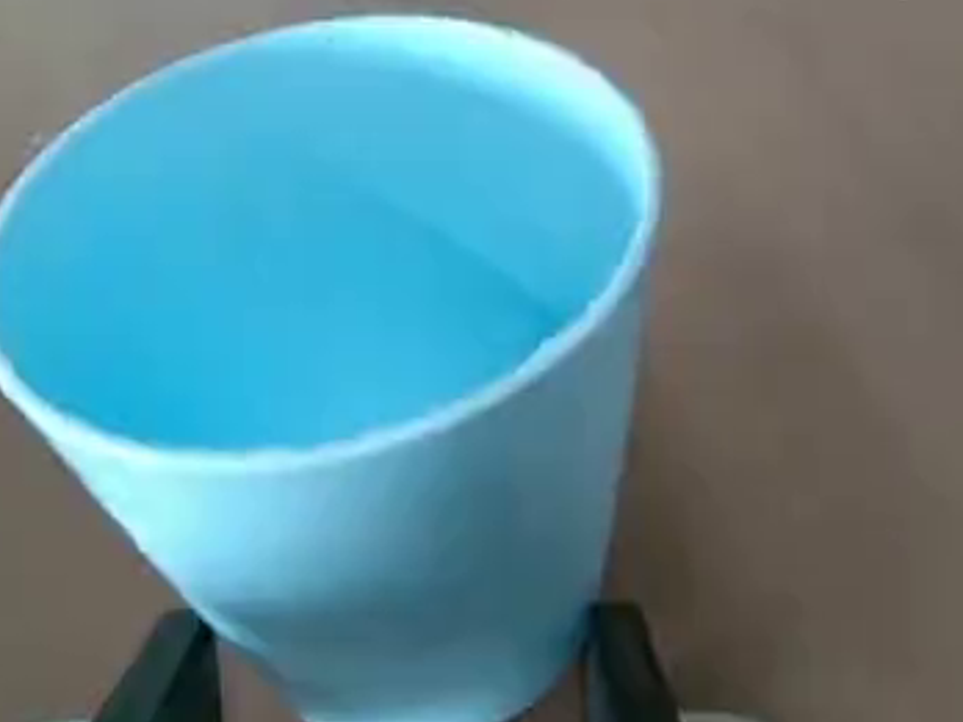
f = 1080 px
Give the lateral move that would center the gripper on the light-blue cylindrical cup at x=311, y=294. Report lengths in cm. Around 1.4 centimeters left.
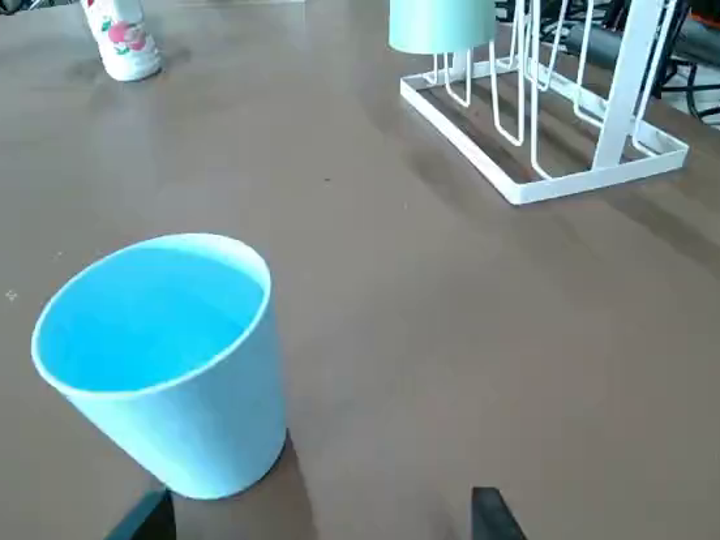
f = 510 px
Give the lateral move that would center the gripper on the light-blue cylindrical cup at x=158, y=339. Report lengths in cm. Around 7.2 centimeters left.
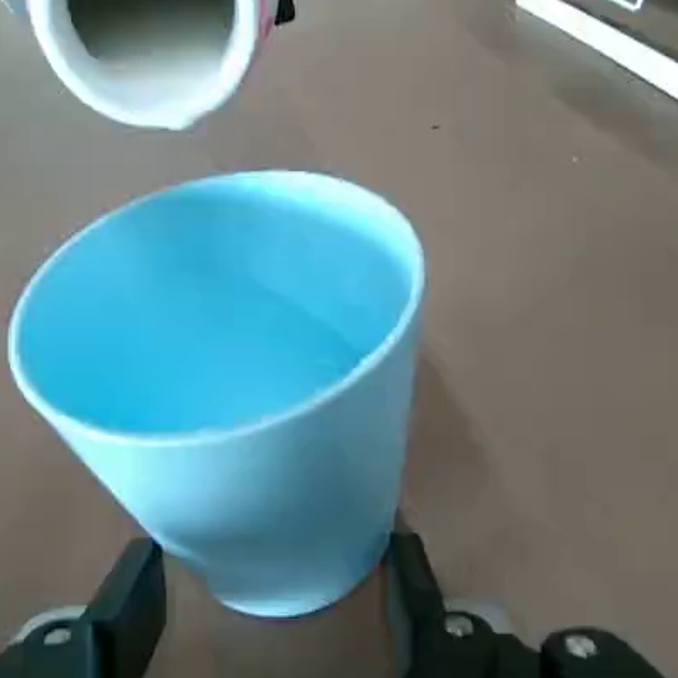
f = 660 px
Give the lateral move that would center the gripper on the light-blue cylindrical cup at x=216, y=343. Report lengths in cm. Around 1.5 centimeters left.
